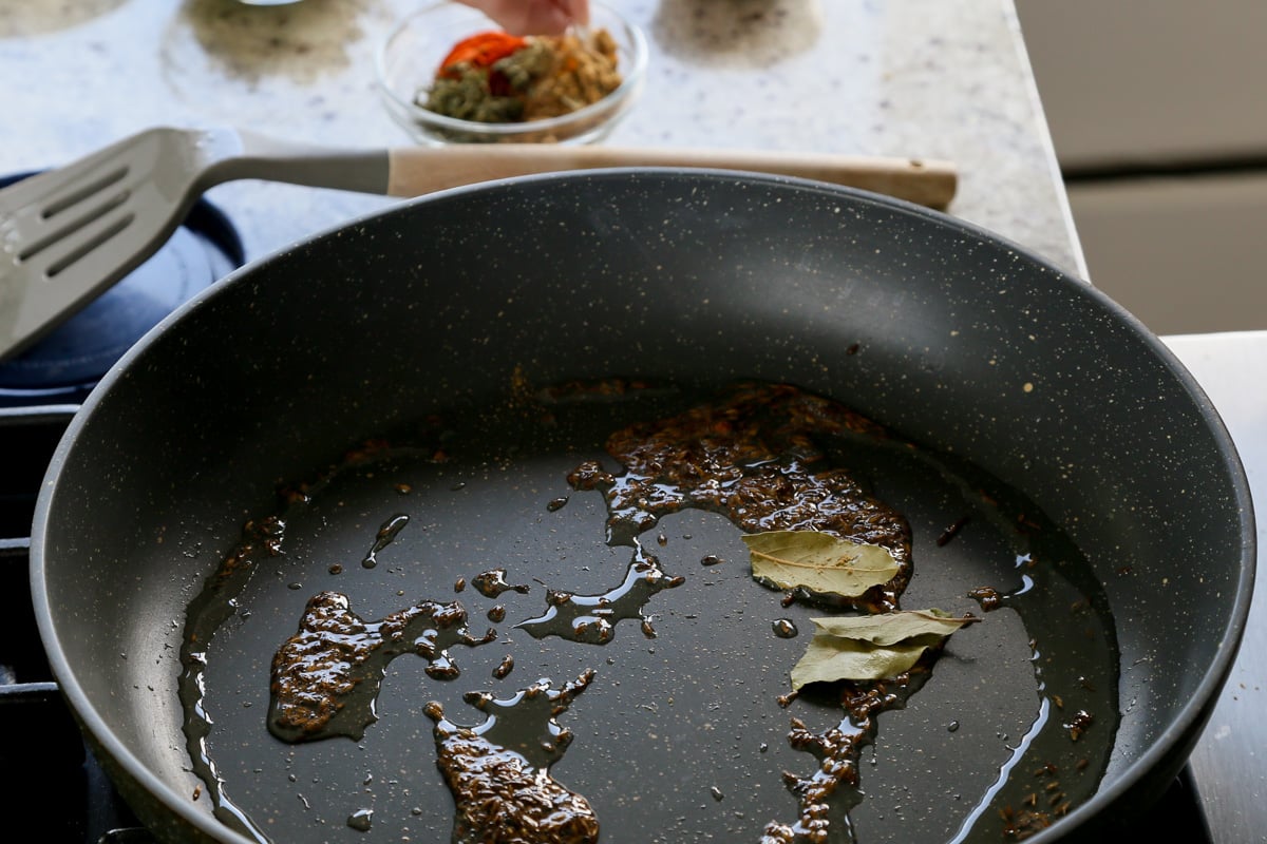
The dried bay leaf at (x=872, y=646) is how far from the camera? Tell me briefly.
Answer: 0.493 m, roughly.
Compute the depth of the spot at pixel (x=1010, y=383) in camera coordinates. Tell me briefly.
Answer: The spot at pixel (x=1010, y=383) sits about 0.545 m away.
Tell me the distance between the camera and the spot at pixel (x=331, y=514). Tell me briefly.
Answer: Its depth is about 0.534 m.
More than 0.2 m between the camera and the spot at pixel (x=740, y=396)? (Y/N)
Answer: Y.
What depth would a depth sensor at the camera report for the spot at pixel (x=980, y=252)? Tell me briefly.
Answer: Looks like 0.544 m.
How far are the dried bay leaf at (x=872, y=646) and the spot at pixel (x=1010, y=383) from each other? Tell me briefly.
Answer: roughly 0.096 m
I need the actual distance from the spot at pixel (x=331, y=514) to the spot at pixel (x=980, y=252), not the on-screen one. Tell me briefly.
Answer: That's roughly 0.193 m.
